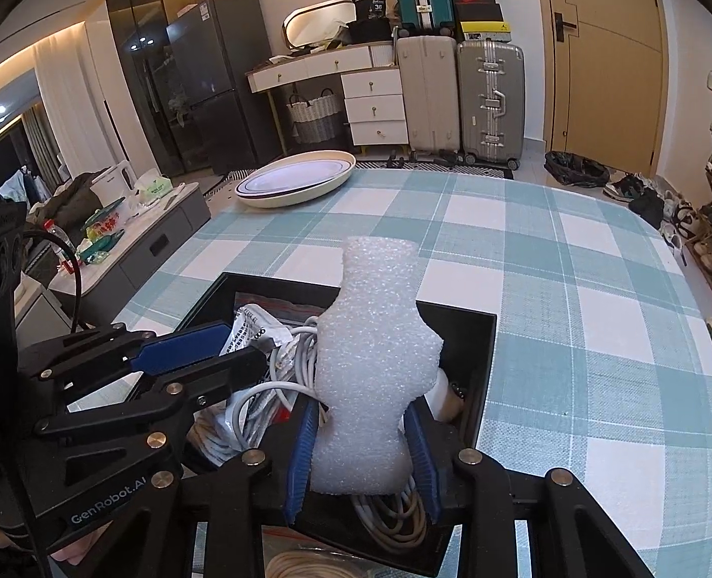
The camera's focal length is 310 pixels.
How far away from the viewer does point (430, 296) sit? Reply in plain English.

The camera is separated from point (430, 296) by 25.8 cm.

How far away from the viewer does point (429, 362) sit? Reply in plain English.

The camera is separated from point (429, 362) by 10.8 cm.

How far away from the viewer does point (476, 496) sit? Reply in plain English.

The camera is separated from point (476, 496) by 5.7 cm.

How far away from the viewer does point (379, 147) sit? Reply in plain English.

The camera is separated from point (379, 147) by 182.4 cm.

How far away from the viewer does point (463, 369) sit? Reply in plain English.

The camera is separated from point (463, 369) by 16.5 cm.

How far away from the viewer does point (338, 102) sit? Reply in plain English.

The camera is separated from point (338, 102) by 174.5 cm.

